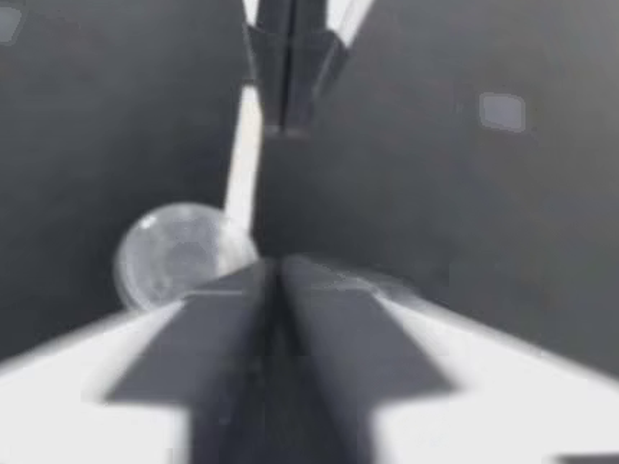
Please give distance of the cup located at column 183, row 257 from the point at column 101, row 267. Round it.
3cm.

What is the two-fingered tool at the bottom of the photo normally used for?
It is used for gripping and picking up objects.

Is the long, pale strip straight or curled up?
Straight

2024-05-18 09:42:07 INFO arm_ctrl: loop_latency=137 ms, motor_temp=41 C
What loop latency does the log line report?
The log line reports a loop latency of 137 ms.

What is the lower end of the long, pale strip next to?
It is next to a clear, round object that looks like a cup or small dish.

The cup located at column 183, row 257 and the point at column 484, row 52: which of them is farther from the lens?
The point at column 484, row 52.

